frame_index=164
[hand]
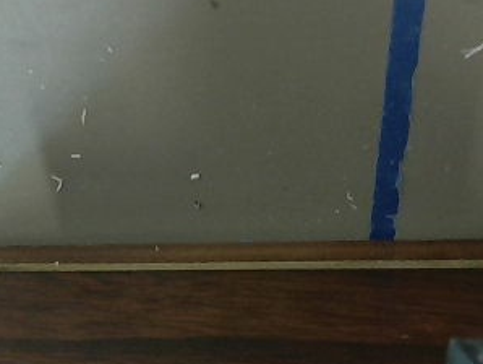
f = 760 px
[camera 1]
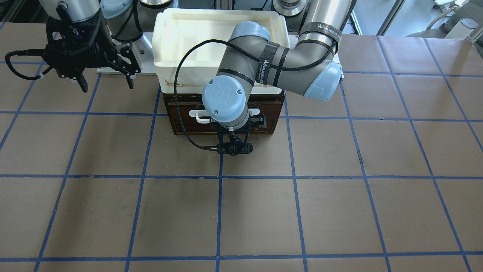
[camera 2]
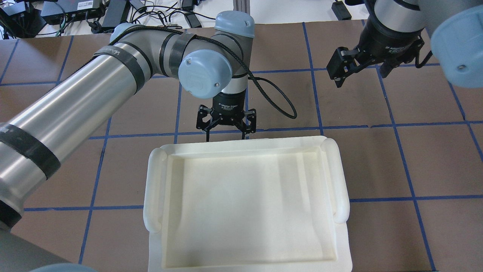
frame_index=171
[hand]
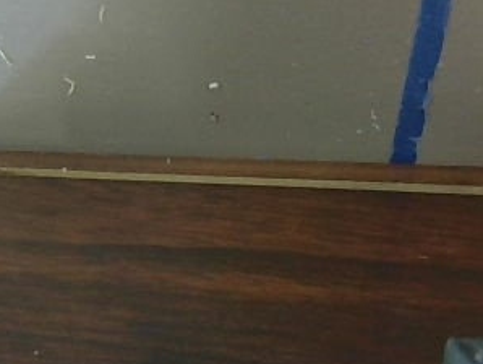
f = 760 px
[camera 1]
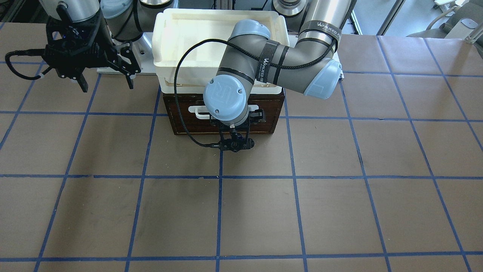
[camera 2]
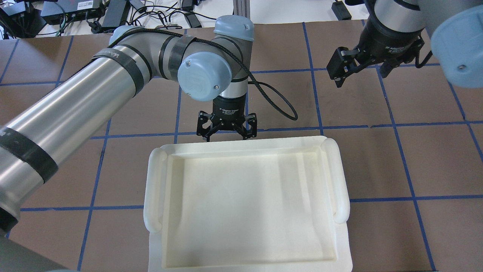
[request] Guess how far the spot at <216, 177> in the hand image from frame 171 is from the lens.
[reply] 28.7 centimeters
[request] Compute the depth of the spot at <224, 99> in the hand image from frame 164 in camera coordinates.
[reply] 26.9 centimeters
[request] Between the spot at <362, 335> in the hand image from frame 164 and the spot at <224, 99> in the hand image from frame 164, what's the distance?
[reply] 9.5 centimeters
